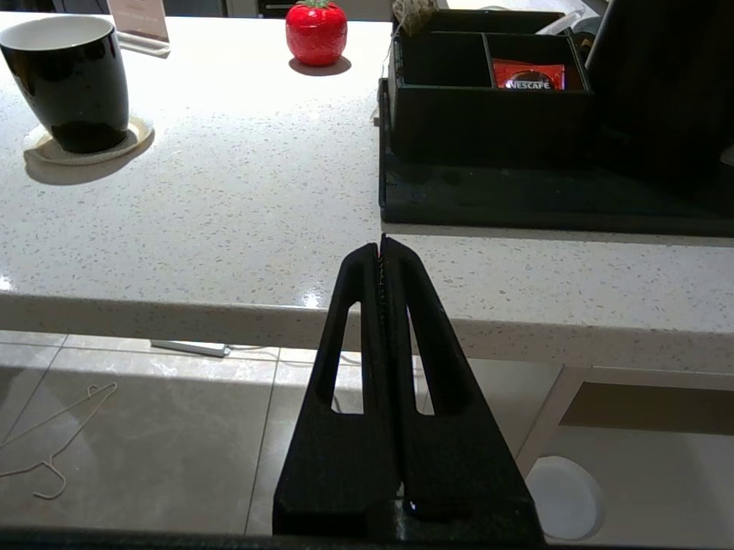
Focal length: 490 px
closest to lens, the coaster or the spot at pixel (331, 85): the coaster
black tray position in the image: (575, 202)
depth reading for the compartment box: 397 millimeters
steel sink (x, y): steel sink not found
